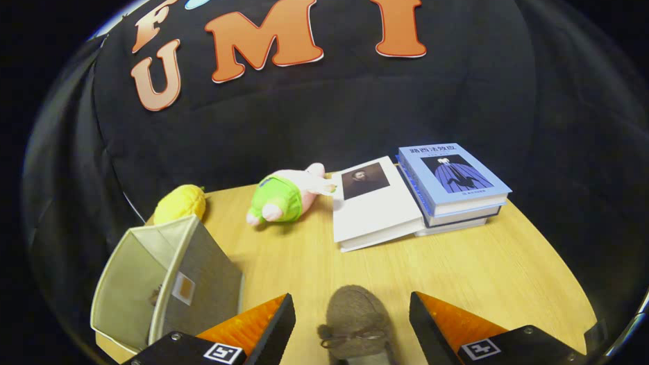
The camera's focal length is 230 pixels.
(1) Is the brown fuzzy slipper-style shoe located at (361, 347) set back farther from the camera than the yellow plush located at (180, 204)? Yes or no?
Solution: No.
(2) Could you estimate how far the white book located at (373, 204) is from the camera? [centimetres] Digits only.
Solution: 42.3
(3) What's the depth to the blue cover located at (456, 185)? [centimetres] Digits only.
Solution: 35.1
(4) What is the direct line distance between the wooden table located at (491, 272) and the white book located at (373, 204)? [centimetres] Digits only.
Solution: 25.9
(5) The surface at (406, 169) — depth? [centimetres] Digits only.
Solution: 48.4
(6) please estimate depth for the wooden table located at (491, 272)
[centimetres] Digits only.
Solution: 26.5
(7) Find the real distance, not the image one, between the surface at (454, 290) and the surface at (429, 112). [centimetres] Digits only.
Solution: 60.5
